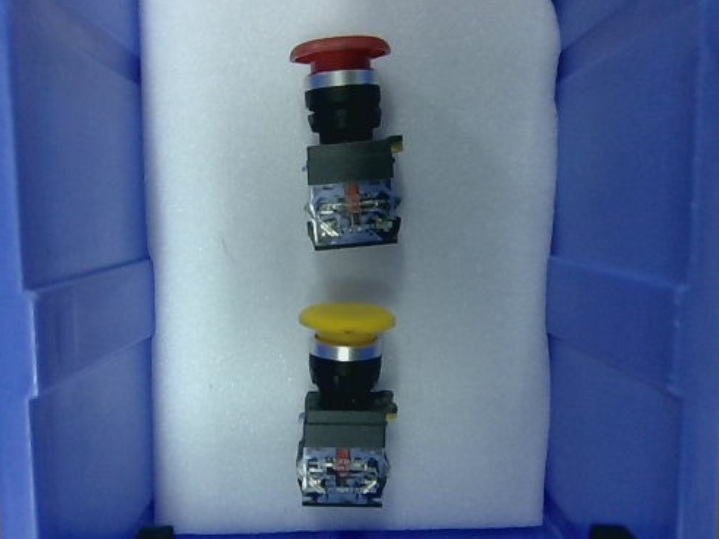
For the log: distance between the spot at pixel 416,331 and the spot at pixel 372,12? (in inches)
5.3 in
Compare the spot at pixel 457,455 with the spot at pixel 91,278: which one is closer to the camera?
the spot at pixel 91,278
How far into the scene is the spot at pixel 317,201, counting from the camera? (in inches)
10.2 in
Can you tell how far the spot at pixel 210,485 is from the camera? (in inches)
11.6 in
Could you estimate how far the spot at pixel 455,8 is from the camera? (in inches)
11.2 in
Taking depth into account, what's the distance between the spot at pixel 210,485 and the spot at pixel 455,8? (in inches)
9.0 in
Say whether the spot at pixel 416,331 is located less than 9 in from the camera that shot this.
no
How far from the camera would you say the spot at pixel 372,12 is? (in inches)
11.1 in
